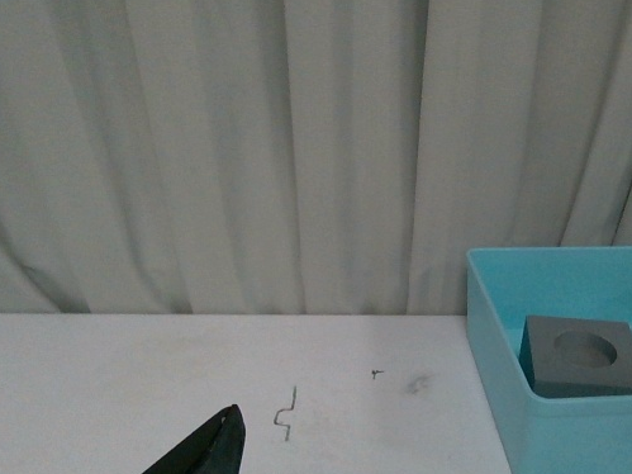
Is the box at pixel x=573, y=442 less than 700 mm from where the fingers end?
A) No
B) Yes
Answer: B
